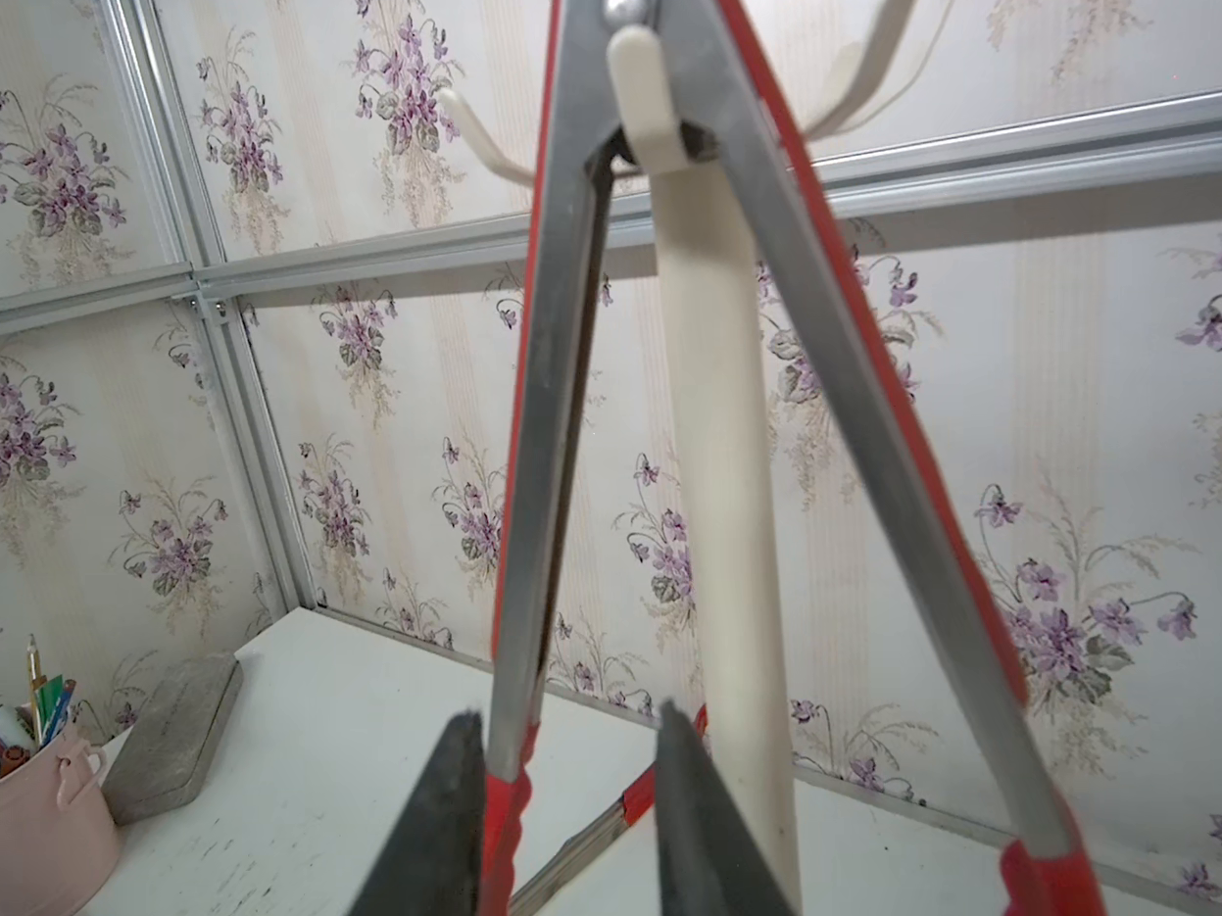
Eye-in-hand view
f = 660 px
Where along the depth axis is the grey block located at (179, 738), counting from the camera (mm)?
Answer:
roughly 564 millimetres
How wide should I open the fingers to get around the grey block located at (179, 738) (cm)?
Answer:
roughly 7.7 centimetres
